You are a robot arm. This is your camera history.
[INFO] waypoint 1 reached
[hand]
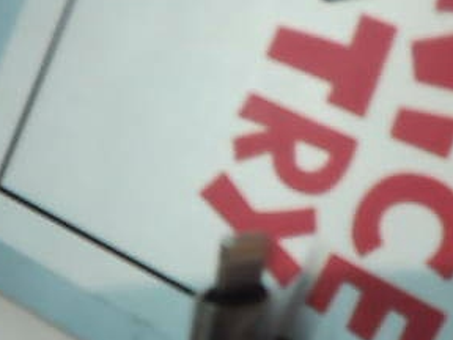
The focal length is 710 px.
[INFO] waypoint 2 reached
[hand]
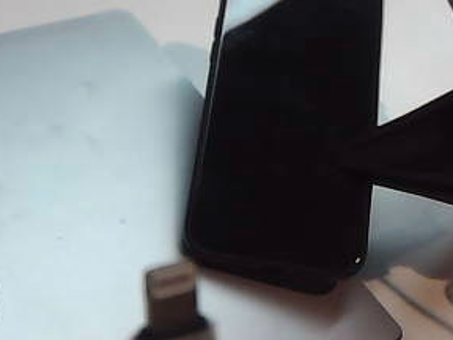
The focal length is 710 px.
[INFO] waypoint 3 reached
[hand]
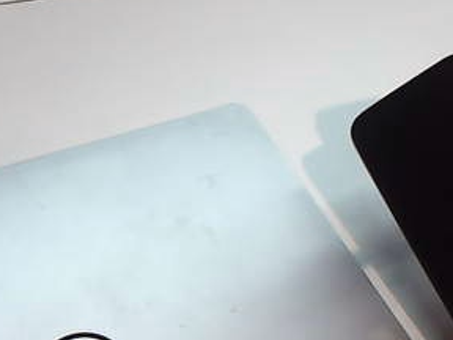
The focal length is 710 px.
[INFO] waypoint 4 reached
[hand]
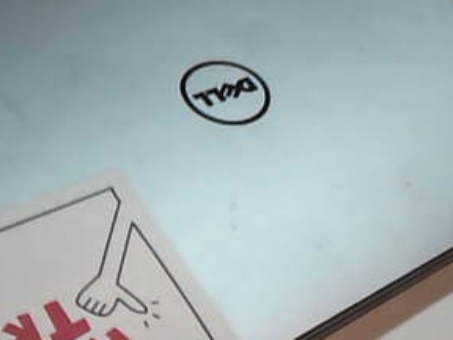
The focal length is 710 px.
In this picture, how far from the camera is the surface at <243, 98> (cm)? 31.9 cm
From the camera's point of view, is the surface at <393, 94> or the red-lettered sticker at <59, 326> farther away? the surface at <393, 94>
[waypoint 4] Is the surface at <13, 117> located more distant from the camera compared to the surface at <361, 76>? no
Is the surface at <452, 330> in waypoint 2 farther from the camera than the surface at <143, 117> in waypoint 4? yes
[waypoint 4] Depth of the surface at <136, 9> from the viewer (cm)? 34.6 cm
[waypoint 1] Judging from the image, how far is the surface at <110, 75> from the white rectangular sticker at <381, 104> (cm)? 4.1 cm
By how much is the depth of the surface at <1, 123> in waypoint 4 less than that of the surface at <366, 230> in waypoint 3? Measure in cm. 14.8 cm
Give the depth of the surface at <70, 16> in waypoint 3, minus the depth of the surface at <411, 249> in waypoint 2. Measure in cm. 8.5 cm
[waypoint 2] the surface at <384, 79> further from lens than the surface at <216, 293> yes
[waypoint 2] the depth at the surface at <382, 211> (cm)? 39.3 cm
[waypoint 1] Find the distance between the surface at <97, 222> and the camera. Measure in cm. 10.5 cm
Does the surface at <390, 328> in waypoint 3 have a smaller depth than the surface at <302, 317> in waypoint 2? no
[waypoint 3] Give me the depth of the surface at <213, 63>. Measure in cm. 47.9 cm
